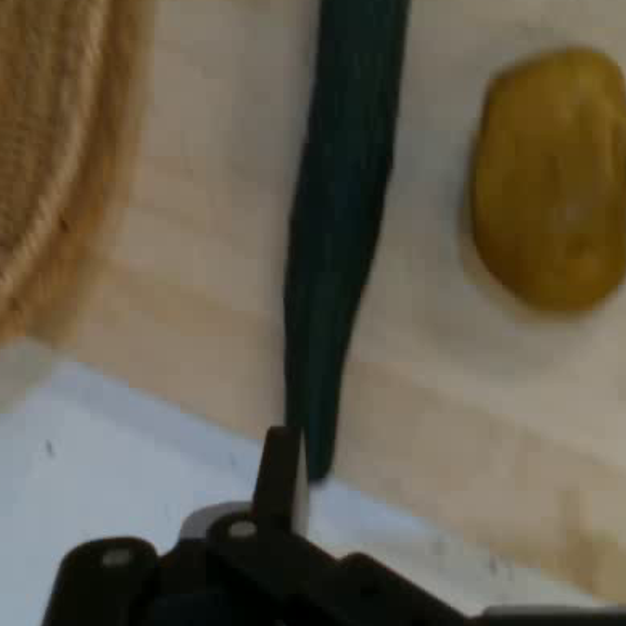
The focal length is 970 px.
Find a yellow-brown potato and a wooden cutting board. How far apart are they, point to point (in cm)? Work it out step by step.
Yellow-brown potato: pixel (551, 200), depth ≈ 33.7 cm
Wooden cutting board: pixel (572, 444), depth ≈ 35.8 cm
Difference across the image ≈ 8.9 cm
Depth difference = 35.8 − 33.7 = 2.1 cm
Total distance = √(difference across the image² + depth difference²) = √(8.9² + 2.1²) = 9.1 cm
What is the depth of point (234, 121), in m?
0.414
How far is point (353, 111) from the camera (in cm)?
37.6
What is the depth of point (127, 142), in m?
0.424
